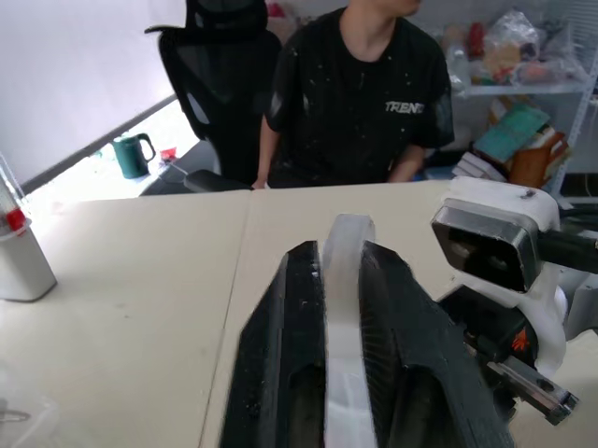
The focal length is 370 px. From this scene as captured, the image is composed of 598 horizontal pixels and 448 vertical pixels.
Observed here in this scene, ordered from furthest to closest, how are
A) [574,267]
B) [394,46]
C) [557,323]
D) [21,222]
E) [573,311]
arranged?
[394,46]
[21,222]
[573,311]
[557,323]
[574,267]

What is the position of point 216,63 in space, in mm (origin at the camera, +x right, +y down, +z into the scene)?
(-230, -455, 1020)

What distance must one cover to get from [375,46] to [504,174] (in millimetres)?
905

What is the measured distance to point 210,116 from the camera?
107.3cm

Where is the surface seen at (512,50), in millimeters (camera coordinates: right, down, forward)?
(776, -641, 1330)

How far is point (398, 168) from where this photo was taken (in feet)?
3.36

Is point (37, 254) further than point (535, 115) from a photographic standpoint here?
No

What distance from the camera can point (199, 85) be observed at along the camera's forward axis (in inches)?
40.55

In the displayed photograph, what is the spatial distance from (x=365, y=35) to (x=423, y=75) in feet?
0.57

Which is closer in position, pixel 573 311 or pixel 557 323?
pixel 557 323

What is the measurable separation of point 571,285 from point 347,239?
0.612 ft

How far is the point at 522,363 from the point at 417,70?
87.2 cm

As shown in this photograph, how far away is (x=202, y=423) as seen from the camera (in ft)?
1.01

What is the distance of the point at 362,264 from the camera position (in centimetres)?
9.4

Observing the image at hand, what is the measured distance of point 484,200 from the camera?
0.535ft

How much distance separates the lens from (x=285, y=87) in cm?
90.2

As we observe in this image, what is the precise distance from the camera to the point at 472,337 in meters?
0.17

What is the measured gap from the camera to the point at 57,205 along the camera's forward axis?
0.65 metres

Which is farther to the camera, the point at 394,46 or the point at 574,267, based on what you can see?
the point at 394,46

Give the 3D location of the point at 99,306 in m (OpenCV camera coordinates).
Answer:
(-0.235, 0.095, 0.432)

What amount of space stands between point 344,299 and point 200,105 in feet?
3.50

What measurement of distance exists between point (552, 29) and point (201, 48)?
4.394 ft

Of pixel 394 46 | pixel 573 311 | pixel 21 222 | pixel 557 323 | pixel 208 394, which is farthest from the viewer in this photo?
pixel 394 46
